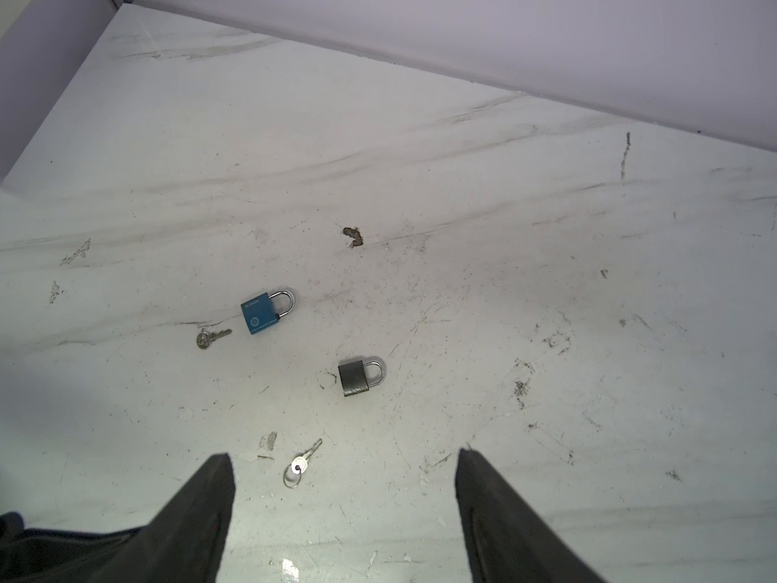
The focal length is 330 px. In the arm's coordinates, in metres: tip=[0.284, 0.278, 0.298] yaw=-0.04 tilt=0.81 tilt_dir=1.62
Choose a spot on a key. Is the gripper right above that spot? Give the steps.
Key: at (206, 336)
Going straight down, the gripper lands at: (361, 421)
Error right in the picture ≈ -0.185 m
Error up in the picture ≈ 0.091 m
Picture right, in the arm's axes = (cos(yaw), sin(yaw)) = (cos(-0.04), sin(-0.04)) = (0.999, -0.040)
Picture up, in the arm's axes = (-sin(yaw), cos(yaw)) = (0.040, 0.999)
Move = error right · picture right + error up · picture up = -0.185 · (0.999, -0.040) + 0.091 · (0.040, 0.999) = (-0.181, 0.098) m
New position = tip + move = (0.284, 0.278) + (-0.181, 0.098) = (0.103, 0.376) m
Distance to move = √((-0.181)² + 0.098²) = 0.206 m
Lined up (within 0.02 m)? 0.206 ≥ 0.02, so no
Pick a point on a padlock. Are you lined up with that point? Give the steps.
Padlock: at (261, 314)
Going straight down, the gripper lands at: (361, 421)
Error right in the picture ≈ -0.115 m
Error up in the picture ≈ 0.112 m
Picture right, in the arm's axes = (cos(yaw), sin(yaw)) = (cos(-0.04), sin(-0.04)) = (0.999, -0.040)
Picture up, in the arm's axes = (-sin(yaw), cos(yaw)) = (0.040, 0.999)
Move = error right · picture right + error up · picture up = -0.115 · (0.999, -0.040) + 0.112 · (0.040, 0.999) = (-0.110, 0.116) m
New position = tip + move = (0.284, 0.278) + (-0.110, 0.116) = (0.174, 0.394) m
Distance to move = √((-0.110)² + 0.116²) = 0.160 m
Lined up (within 0.02 m)? 0.160 ≥ 0.02, so no
